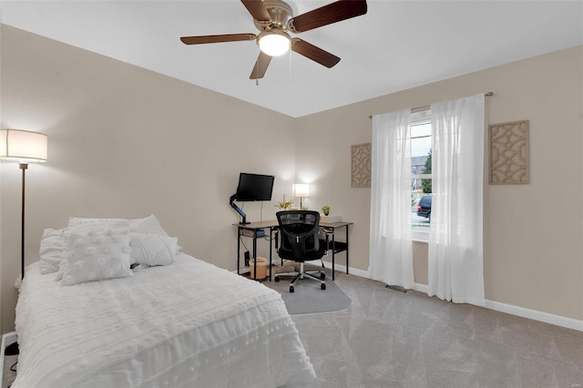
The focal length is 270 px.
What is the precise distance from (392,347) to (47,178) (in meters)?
3.45

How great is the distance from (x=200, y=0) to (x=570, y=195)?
3725 mm

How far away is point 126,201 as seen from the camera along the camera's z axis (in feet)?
9.84

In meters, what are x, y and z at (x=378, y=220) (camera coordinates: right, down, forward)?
(1.25, 0.39, 3.85)

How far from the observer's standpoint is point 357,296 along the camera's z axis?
3309mm

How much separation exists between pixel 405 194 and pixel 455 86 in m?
1.44

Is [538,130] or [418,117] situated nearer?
[538,130]

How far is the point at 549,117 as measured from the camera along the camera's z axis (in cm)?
270

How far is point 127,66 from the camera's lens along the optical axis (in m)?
3.01

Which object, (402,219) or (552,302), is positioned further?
(402,219)

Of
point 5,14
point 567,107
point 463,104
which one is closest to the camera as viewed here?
point 5,14

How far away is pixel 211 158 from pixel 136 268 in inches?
75.8

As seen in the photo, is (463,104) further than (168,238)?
Yes

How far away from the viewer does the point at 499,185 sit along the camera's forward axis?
2969 mm

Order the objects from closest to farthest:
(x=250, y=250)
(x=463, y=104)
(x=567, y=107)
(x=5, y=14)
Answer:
(x=5, y=14)
(x=567, y=107)
(x=463, y=104)
(x=250, y=250)

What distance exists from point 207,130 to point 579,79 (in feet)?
13.5

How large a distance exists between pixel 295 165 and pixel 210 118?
1.84 meters

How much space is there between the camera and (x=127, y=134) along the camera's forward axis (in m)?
3.02

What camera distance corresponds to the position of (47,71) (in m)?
2.52

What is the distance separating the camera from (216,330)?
1.38m

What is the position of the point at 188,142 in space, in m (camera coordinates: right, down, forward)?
(-1.36, -0.68, 3.53)

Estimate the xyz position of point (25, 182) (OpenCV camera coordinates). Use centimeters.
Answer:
(-236, -10, 237)

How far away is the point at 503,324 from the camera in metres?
2.63
